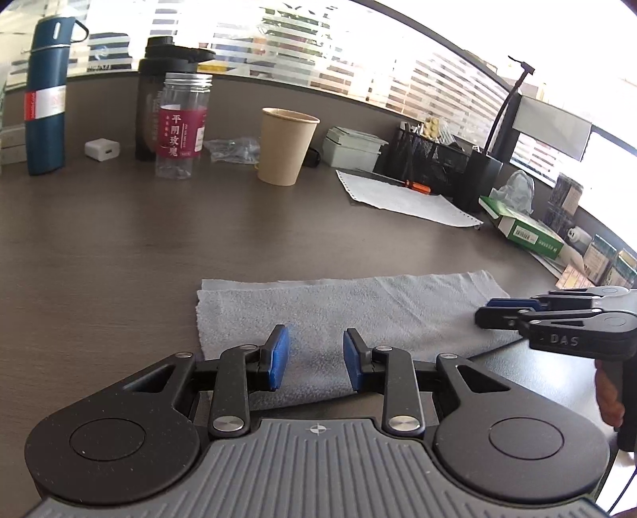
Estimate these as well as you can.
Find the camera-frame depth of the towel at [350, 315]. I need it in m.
It's roughly 0.208 meters from the lens.
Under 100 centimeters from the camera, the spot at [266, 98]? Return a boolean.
true
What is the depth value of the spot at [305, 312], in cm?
I'd say 20.1 centimeters.
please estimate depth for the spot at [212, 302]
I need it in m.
That's 0.186 meters.
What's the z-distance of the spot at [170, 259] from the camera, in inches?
Close to 8.2 inches.
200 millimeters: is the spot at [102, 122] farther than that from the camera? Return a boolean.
true
